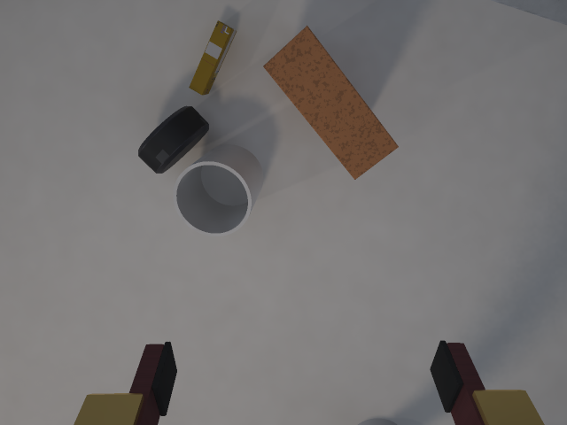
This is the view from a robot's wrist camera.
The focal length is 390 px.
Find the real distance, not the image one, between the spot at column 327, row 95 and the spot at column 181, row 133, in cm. 20.2 cm
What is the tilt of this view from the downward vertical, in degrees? 22°
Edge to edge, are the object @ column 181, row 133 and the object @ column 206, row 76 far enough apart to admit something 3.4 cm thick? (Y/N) N
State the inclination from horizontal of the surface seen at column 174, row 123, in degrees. 40°
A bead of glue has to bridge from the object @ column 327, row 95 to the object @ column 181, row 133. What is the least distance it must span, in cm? 10.9 cm
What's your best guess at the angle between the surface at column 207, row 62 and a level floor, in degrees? 0°
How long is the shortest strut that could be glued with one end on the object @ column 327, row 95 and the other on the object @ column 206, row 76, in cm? 6.8 cm
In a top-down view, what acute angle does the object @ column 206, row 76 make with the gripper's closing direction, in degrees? 62°
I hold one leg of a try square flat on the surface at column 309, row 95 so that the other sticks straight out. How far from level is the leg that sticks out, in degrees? 90°
